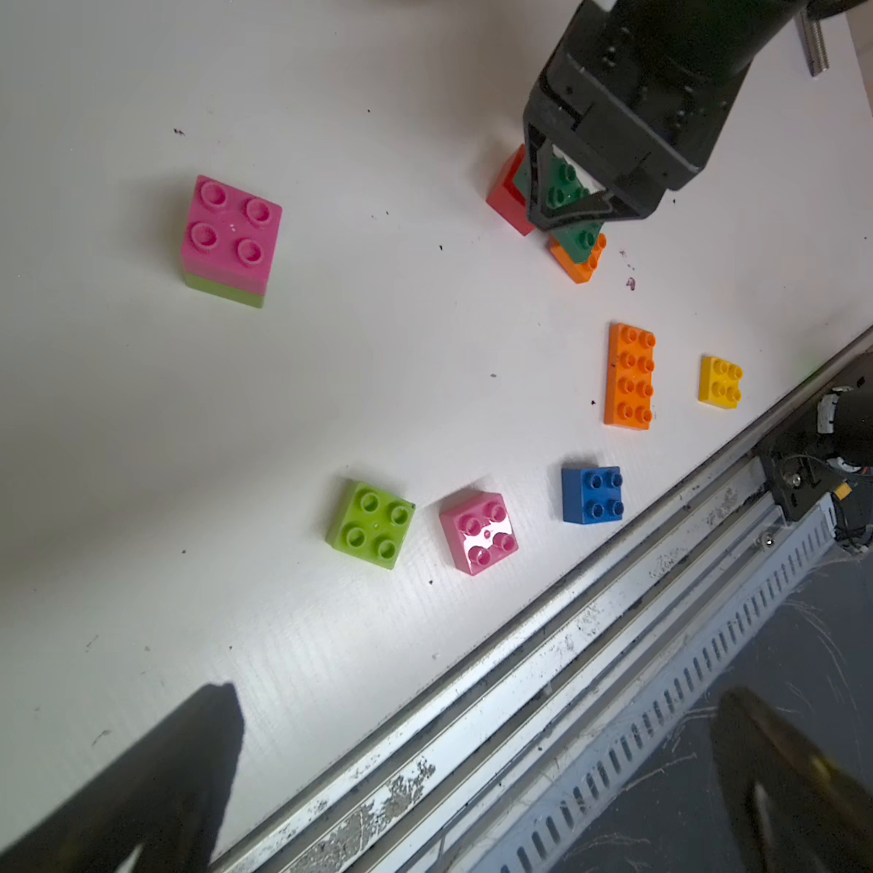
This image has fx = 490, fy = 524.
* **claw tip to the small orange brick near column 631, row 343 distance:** 27.1 centimetres.
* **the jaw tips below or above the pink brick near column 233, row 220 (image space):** Below.
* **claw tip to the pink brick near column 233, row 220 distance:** 18.8 centimetres.
